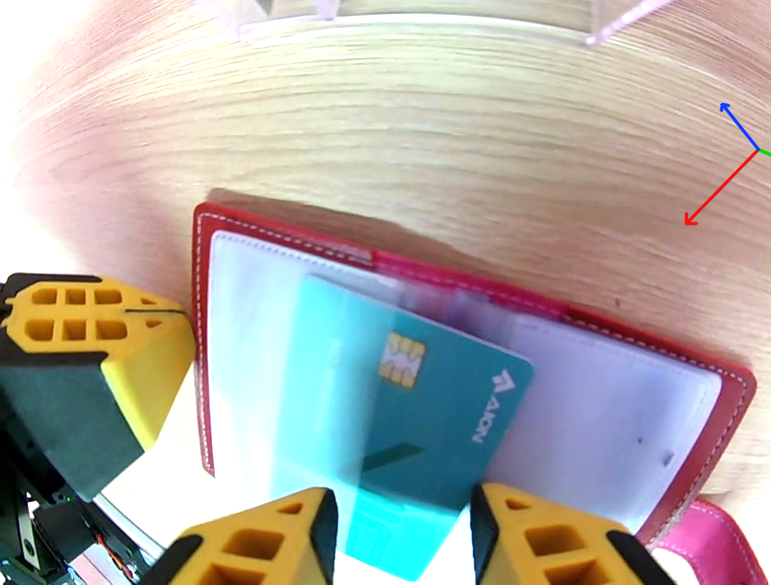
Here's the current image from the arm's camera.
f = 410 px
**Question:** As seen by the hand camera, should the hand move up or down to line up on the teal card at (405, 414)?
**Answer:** Move up in the image.

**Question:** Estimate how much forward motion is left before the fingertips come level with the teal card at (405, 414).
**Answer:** Looks like 0.9 cm.

